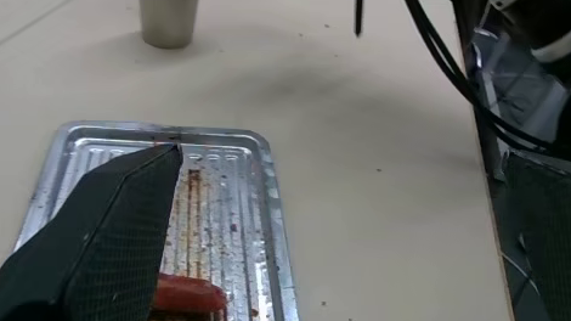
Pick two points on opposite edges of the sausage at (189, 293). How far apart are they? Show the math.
Actual span: about 1.7 cm
Endpoints: (187, 314), (192, 278)
Apparent span = sqrt((192 - 187)^2 + (314 - 278)^2) = 36 px
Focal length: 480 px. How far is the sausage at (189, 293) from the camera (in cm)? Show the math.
Depth = focal length * actual span / apparent span = 480 * 1.7 / 36 = 22.7 cm
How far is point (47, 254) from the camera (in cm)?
6.1
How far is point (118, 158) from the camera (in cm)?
8.6
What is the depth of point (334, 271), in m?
0.27
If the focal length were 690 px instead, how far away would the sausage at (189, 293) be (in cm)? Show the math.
Depth = focal length * actual span / apparent span = 690 * 1.7 / 36 = 32.6 cm
